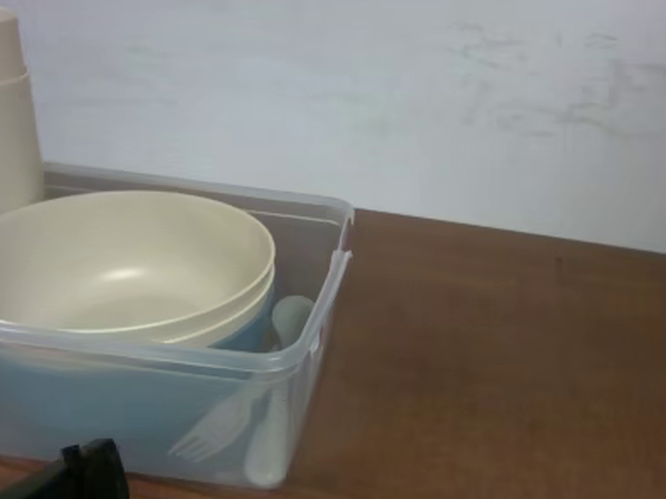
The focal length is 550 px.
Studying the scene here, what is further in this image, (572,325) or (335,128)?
(335,128)

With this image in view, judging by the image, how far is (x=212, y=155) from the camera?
66.5cm

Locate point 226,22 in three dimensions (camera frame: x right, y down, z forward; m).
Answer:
(-0.109, -0.237, 0.591)

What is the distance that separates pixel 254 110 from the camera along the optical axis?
62.7cm

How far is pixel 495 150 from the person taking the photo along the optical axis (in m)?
0.582

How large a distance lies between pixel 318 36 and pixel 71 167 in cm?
35.4

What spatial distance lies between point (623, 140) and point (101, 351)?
1.723 feet

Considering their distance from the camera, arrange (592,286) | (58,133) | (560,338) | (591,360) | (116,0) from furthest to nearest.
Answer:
(58,133) → (116,0) → (592,286) → (560,338) → (591,360)

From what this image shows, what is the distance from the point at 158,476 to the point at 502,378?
0.230 metres

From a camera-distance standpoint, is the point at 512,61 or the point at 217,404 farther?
the point at 512,61

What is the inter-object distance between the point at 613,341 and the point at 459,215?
0.245 meters

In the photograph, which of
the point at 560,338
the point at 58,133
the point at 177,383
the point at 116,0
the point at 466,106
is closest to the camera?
the point at 177,383

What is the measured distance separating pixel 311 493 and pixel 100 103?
1.796 ft

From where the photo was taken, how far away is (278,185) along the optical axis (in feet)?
2.176

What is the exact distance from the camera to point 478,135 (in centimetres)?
57.8

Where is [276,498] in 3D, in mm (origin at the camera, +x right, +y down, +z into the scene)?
(-29, 131, 286)

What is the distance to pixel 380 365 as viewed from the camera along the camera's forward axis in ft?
1.270

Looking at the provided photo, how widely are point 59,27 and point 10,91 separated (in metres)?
0.362

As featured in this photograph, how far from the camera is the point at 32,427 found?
0.933 ft

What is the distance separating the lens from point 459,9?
530mm

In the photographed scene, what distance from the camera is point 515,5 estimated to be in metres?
0.515

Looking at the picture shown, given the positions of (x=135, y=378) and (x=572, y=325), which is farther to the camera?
(x=572, y=325)

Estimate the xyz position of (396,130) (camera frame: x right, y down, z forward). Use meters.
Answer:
(0.071, -0.130, 0.599)
